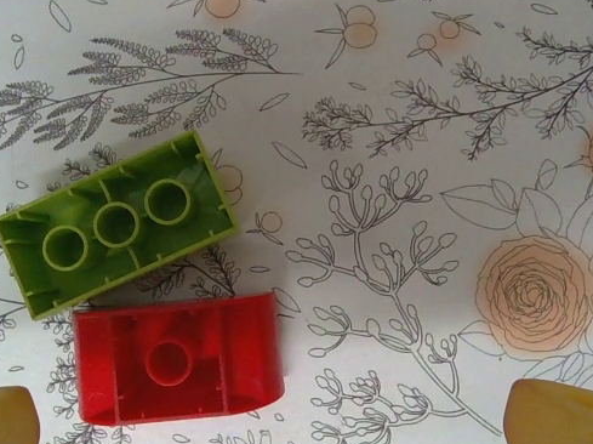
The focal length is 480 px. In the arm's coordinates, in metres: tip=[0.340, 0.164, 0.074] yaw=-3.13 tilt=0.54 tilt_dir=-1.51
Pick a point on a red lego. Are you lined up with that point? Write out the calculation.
Red lego: at (192, 358)
Where the gripper would land: (275, 366)
Offset right in the image ≈ -0.023 m
Offset up in the image ≈ 0.003 m
Image right, in the arm's axes = (cos(yaw), sin(yaw)) = (cos(-3.13), sin(-3.13)) = (-1.000, -0.012)
Image up, in the arm's axes = (-sin(yaw), cos(yaw)) = (0.012, -1.000)
Move = offset right × image right + offset up × image up = -0.023 × (-1.000, -0.012) + 0.003 × (0.012, -1.000) = (0.023, -0.003) m
Target = tip + move = (0.340, 0.164) + (0.023, -0.003) = (0.363, 0.161) m
Length of the move = √(0.023² + (-0.003)²) = 0.023 m
Lined up (within 0.02 m)? 0.023 ≥ 0.02, so no
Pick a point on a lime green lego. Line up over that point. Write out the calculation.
Lime green lego: at (157, 206)
Where the gripper would land: (275, 366)
Offset right in the image ≈ -0.033 m
Offset up in the image ≈ 0.046 m
Image right, in the arm's axes = (cos(yaw), sin(yaw)) = (cos(-3.13), sin(-3.13)) = (-1.000, -0.012)
Image up, in the arm's axes = (-sin(yaw), cos(yaw)) = (0.012, -1.000)
Move = offset right × image right + offset up × image up = -0.033 × (-1.000, -0.012) + 0.046 × (0.012, -1.000) = (0.034, -0.046) m
Target = tip + move = (0.340, 0.164) + (0.034, -0.046) = (0.374, 0.118) m
Length of the move = √(0.034² + (-0.046)²) = 0.057 m
Already lined up (within 0.02 m)? 0.057 ≥ 0.02, so no
